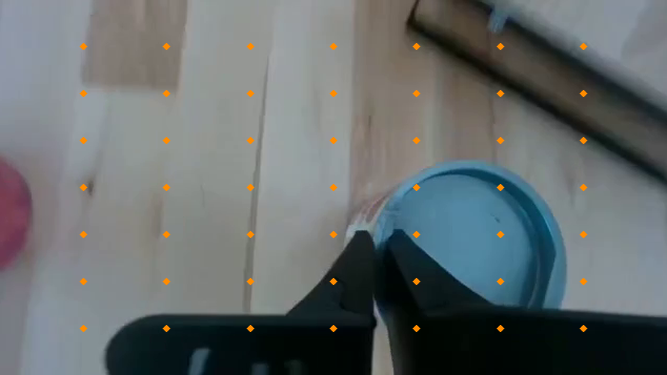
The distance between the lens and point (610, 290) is 16.7 cm.
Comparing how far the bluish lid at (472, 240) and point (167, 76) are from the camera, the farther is point (167, 76).
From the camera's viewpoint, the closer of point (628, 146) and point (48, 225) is point (48, 225).
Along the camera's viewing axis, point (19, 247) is 14.8 cm out.
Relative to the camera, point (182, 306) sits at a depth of 15.2 cm.
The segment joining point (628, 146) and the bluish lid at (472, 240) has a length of 14.2 cm.
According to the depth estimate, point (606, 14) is 14.2 cm from the camera.
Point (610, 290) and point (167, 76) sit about 24.8 cm from each other.
